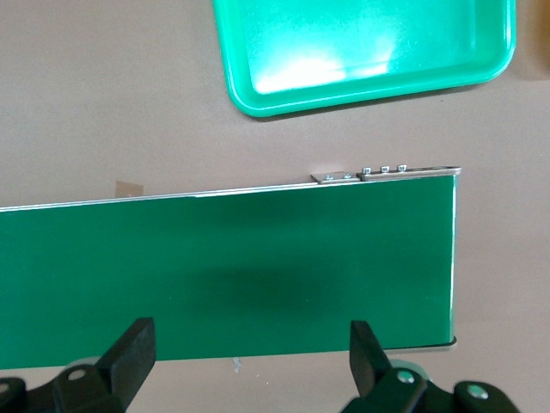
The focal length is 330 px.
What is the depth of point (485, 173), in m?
0.33
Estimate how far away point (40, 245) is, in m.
0.28
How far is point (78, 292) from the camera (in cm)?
29.1
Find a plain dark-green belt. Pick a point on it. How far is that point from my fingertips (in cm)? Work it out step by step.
Where the fingertips would meet: at (255, 329), depth ≈ 16.4 cm
Plain dark-green belt: at (258, 275), depth ≈ 28.3 cm
Ahead = object depth − fingertip depth = 28.3 − 16.4 = 11.9 cm
Right of the fingertips ≈ -0.5 cm
Down from the fingertips ≈ -0.2 cm
Straight-line distance = √(ahead² + right² + down²) = √(11.9² + (-0.5)² + (-0.2)²) = 11.9 cm
